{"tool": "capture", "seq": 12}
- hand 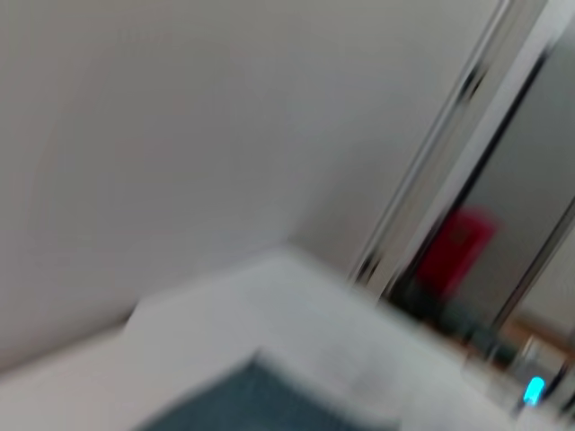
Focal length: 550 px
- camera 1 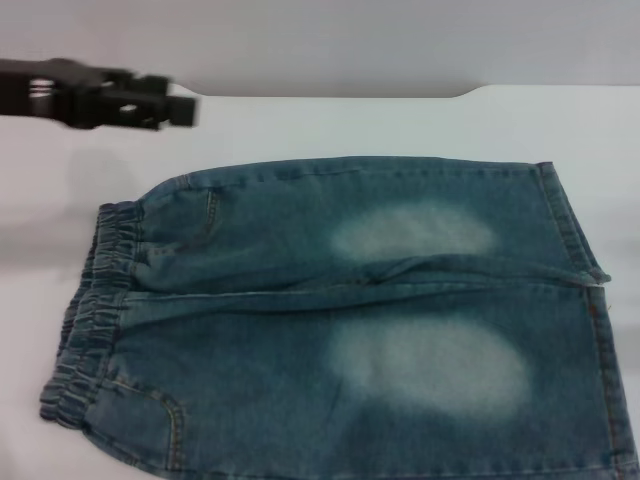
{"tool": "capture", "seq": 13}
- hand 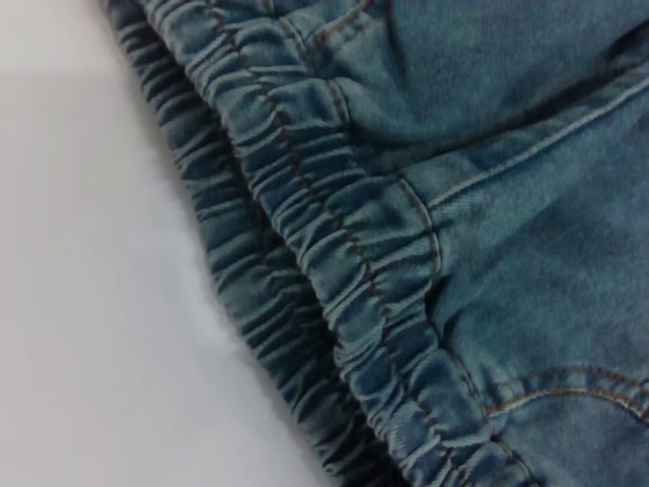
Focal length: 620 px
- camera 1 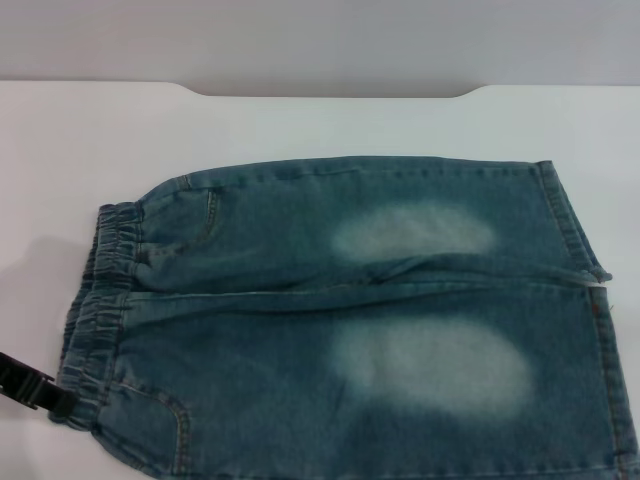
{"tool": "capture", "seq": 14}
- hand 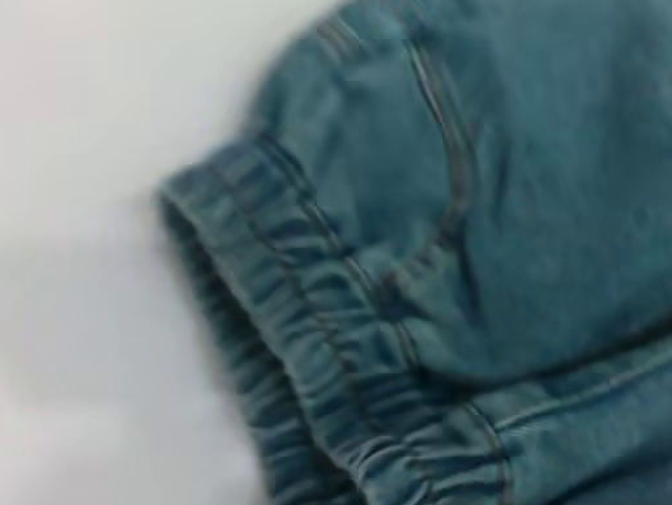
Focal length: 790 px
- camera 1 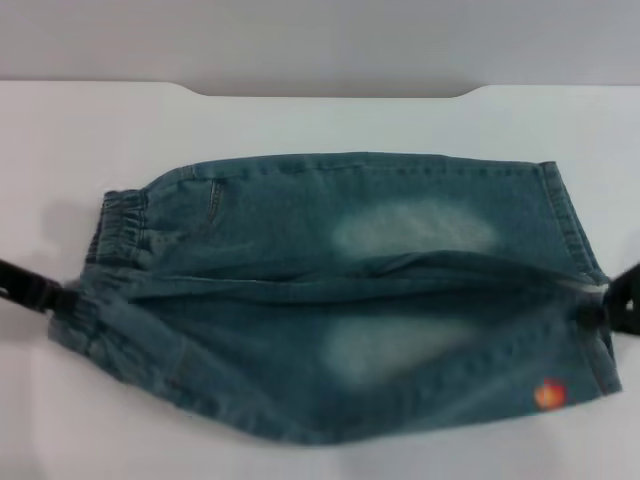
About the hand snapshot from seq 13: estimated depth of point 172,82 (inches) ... 8
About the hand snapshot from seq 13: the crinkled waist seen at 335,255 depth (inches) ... 8
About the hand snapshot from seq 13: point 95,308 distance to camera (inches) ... 8
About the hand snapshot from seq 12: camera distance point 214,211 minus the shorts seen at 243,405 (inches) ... 4
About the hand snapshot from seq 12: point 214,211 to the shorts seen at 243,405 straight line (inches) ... 9
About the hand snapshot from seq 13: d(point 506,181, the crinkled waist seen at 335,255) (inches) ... 3
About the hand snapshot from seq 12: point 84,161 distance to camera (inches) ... 17
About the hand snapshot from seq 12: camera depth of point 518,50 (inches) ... 48
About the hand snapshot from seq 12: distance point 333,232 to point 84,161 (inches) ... 26
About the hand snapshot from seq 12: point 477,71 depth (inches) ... 51
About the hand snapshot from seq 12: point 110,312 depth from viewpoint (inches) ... 23
